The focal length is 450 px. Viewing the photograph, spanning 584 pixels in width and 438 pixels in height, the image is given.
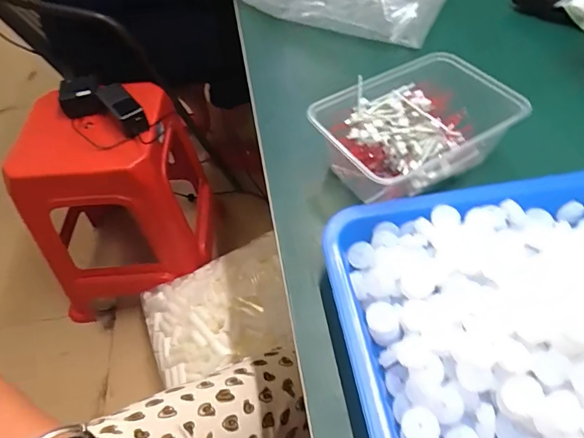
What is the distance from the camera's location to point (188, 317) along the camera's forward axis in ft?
3.042

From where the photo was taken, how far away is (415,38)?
0.577 m

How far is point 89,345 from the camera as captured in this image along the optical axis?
1161mm

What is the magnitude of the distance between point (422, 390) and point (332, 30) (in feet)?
1.651

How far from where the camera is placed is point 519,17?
2.023ft

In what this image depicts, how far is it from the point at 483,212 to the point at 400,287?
3.83 inches

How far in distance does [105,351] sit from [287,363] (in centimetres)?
78.4

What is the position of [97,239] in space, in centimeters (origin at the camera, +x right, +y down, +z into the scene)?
(-61.2, 6.3, 140.4)

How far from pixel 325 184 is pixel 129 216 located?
110.4cm

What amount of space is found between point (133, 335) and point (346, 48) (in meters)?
0.908

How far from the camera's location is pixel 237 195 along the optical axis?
138.9 cm

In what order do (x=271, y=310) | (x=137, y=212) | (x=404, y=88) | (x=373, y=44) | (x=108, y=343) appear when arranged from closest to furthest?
1. (x=404, y=88)
2. (x=373, y=44)
3. (x=271, y=310)
4. (x=137, y=212)
5. (x=108, y=343)

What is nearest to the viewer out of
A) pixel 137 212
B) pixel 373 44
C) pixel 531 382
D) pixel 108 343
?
pixel 531 382

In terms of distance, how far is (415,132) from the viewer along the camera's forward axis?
40.3cm

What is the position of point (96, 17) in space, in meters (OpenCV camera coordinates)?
(-0.432, -0.445, 0.984)

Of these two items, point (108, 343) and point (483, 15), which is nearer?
point (483, 15)

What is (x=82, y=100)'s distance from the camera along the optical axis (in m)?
0.945

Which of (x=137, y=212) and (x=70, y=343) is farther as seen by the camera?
(x=70, y=343)

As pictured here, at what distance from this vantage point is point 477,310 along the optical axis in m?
0.294

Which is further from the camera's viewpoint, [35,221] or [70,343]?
[70,343]

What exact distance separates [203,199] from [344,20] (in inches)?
30.59

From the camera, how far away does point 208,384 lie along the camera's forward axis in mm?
514

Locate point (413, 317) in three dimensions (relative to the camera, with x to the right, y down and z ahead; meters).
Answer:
(0.083, 0.067, 0.303)
